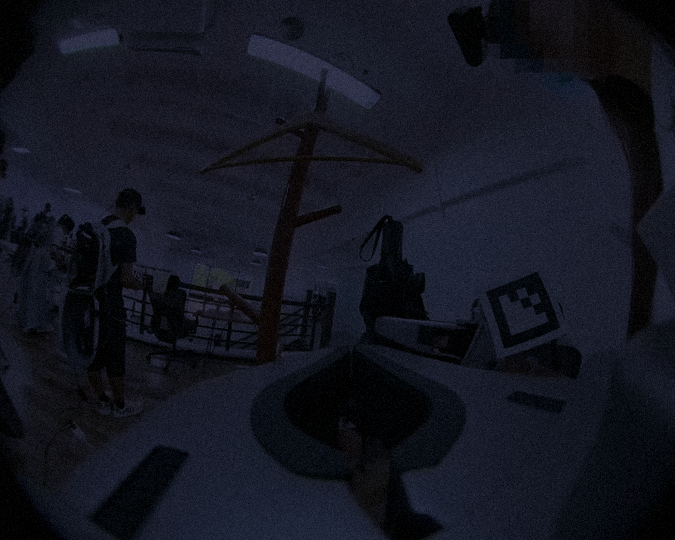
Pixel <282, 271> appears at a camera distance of 0.27 meters.
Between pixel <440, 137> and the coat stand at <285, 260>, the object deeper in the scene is pixel <440, 137>.
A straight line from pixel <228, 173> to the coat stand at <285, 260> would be 4.19 meters long.
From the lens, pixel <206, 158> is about 2.66 meters away.
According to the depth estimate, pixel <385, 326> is 0.19 meters from the camera.
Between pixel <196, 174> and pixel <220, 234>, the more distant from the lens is pixel <220, 234>.
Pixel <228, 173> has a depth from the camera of 3.14 meters.
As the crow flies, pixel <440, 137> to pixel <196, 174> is 4.66 meters.
